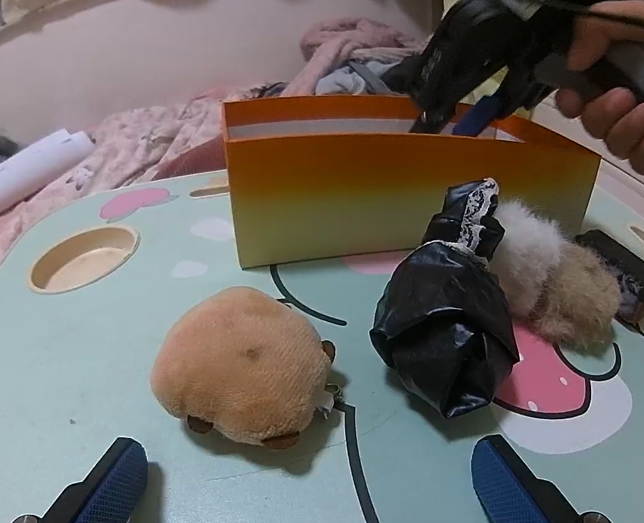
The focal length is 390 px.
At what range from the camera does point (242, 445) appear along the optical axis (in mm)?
111

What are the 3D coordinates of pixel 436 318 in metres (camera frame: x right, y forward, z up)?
(0.034, 0.111, -0.016)

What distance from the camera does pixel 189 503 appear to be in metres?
0.093

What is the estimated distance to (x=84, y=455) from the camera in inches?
4.06

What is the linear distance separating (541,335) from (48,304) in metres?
0.249

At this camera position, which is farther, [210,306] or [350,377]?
[350,377]

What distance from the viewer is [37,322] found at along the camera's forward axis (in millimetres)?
161

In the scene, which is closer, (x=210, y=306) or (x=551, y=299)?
(x=210, y=306)

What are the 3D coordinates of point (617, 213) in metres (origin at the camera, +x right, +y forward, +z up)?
(0.297, 0.311, 0.064)

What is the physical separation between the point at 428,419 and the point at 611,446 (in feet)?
0.253

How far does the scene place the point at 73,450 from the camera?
0.104 m

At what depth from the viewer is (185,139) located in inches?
35.72

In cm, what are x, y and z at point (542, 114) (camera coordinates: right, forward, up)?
(63.0, 94.5, 45.3)

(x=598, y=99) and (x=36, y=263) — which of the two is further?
(x=36, y=263)

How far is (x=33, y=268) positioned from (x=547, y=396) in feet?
0.948

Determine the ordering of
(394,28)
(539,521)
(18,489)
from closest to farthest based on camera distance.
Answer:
(539,521) → (18,489) → (394,28)

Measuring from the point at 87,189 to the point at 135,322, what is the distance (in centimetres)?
63.2

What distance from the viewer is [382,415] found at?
12.2 cm

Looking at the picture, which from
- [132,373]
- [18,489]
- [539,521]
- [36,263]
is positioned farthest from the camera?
[36,263]

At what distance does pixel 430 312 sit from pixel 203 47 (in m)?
1.371

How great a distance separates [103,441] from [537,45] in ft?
0.826

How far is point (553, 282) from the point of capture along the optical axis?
0.479 feet

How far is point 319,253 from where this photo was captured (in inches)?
7.84
